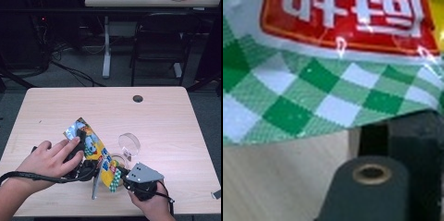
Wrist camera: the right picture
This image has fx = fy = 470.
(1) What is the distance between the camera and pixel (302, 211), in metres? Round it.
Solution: 0.22 metres
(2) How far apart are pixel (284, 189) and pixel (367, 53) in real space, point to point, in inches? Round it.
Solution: 6 inches
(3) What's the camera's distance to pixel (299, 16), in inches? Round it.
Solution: 3 inches
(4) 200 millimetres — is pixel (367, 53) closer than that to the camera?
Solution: Yes
